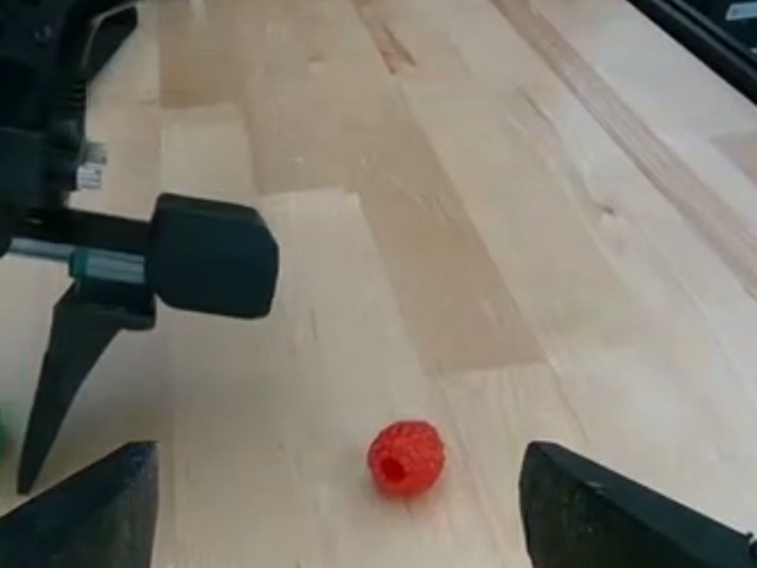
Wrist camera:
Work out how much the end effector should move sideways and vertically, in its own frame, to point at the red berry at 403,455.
right by 0.029 metres and down by 0.053 metres
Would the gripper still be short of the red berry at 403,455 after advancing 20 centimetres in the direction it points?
no
